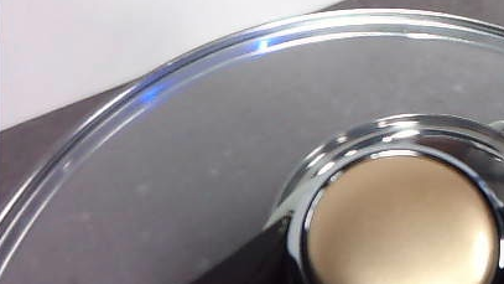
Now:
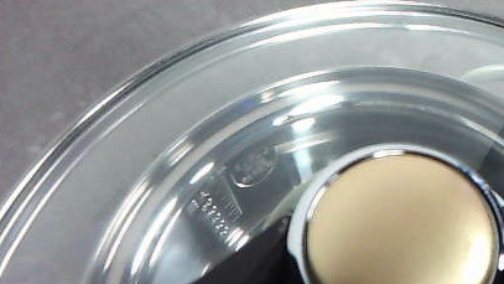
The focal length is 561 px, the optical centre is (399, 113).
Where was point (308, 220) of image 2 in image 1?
moved
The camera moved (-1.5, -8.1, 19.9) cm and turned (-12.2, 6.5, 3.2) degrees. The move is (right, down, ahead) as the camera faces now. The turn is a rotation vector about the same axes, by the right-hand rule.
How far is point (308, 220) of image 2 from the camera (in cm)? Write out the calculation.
Same point in image 1: it moved, so can't triangulate
Depth by eye ~ 10.4 cm
